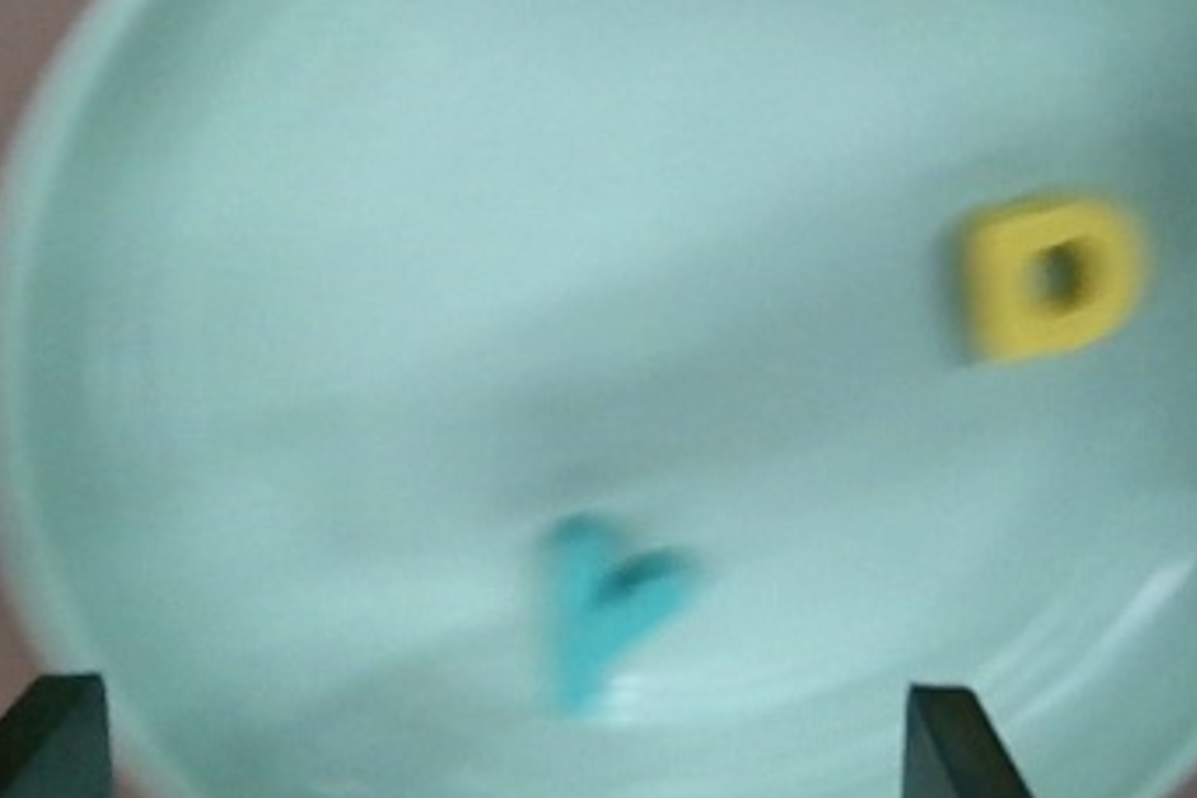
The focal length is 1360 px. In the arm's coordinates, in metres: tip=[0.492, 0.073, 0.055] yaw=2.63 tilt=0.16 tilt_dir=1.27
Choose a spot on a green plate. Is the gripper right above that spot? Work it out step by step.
Green plate: at (509, 442)
Spot straight below the gripper: (524, 505)
Gap right in the picture ≈ -0.001 m
Gap up in the picture ≈ 0.011 m
Picture right, in the arm's axes = (cos(yaw), sin(yaw)) = (cos(2.63), sin(2.63)) = (-0.872, 0.490)
Picture up, in the arm's axes = (-sin(yaw), cos(yaw)) = (-0.490, -0.872)
Move = gap right × picture right + gap up × picture up = -0.001 × (-0.872, 0.490) + 0.011 × (-0.490, -0.872) = (-0.005, -0.010) m
Goal = tip + move = (0.492, 0.073) + (-0.005, -0.010) = (0.487, 0.063) m
Distance to move = √((-0.005)² + (-0.010)²) = 0.011 m
Lined up (within 0.02 m)? 0.011 < 0.02, so yes
